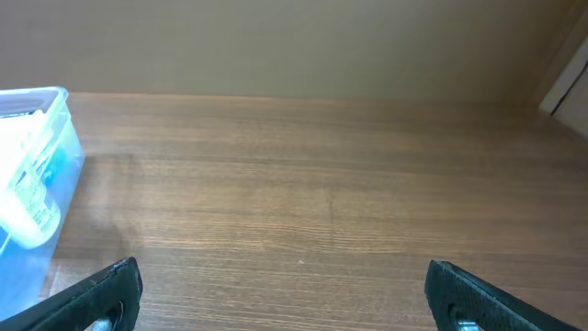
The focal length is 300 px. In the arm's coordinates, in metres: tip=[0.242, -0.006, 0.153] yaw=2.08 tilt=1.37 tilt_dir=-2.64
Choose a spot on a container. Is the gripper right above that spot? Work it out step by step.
Container: at (41, 153)
Spot straight below the gripper: below the picture
Gap right in the picture ≈ -0.224 m
Gap up in the picture ≈ 0.164 m
Picture right, in the arm's axes = (cos(yaw), sin(yaw)) = (cos(2.08), sin(2.08)) = (-0.487, 0.873)
Picture up, in the arm's axes = (-sin(yaw), cos(yaw)) = (-0.873, -0.487)
Move = gap right × picture right + gap up × picture up = -0.224 × (-0.487, 0.873) + 0.164 × (-0.873, -0.487) = (-0.034, -0.275) m
New position = tip + move = (0.242, -0.006) + (-0.034, -0.275) = (0.208, -0.281) m
Distance to move = √((-0.034)² + (-0.275)²) = 0.277 m
Lined up (within 0.02 m)? 0.277 ≥ 0.02, so no
